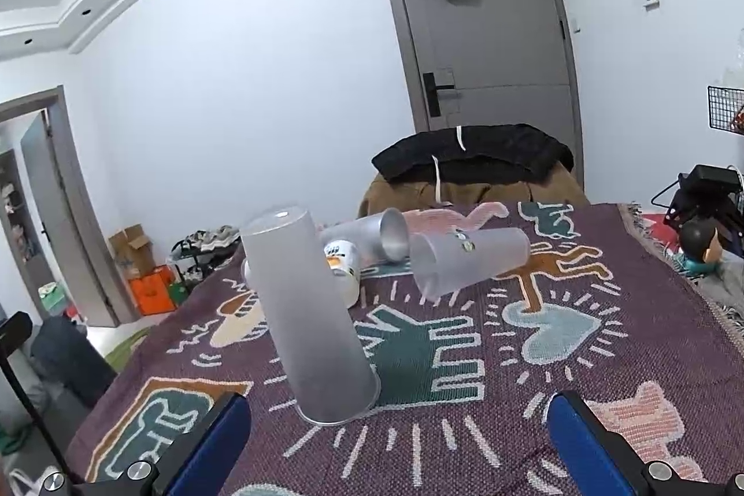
How wide is the tall frosted plastic cup located at (310, 322) from the gripper's point of view?
Answer:
Approximately 0.064m
distance from camera to the silver metal cup located at (374, 236)?
Answer:
Approximately 0.535m
I need the actual distance from the tall frosted plastic cup located at (310, 322) to the patterned cloth located at (449, 450), not the on-screen one.
Answer:
Approximately 0.147m
